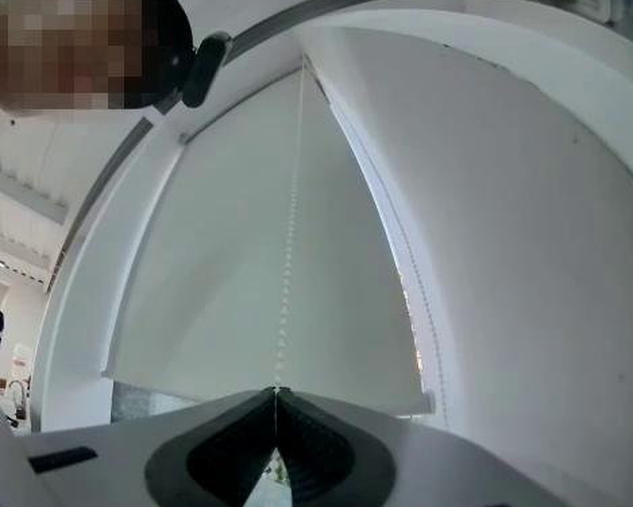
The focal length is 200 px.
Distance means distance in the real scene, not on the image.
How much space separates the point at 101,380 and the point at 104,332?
0.470 ft

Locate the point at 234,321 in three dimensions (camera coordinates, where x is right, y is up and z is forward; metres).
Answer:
(-0.120, -0.099, 0.272)

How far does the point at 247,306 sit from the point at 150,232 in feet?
1.810

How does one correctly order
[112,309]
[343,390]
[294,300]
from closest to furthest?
[343,390]
[294,300]
[112,309]

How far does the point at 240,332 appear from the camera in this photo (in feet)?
0.851

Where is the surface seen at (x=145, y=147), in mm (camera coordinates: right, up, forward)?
(-739, 516, 697)

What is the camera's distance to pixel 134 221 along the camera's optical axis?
22.66 inches

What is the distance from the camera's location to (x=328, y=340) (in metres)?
0.219

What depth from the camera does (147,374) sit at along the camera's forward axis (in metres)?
0.276

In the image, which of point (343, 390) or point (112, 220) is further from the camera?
point (112, 220)

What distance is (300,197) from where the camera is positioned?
0.349 metres

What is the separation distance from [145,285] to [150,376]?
25.3cm

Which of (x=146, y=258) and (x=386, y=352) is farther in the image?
(x=146, y=258)

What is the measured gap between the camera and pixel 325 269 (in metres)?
0.266

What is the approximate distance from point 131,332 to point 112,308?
0.171m

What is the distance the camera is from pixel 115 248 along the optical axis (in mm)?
482

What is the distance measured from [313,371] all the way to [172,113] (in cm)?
133.5

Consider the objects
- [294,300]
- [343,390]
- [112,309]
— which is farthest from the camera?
[112,309]

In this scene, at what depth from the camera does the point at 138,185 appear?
0.626 m

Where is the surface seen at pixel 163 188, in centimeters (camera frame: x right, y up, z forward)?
(-62.1, 30.0, 71.0)

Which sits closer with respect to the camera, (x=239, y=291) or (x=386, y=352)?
(x=386, y=352)

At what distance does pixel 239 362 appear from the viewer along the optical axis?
9.35 inches

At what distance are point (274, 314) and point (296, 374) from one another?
8.3cm
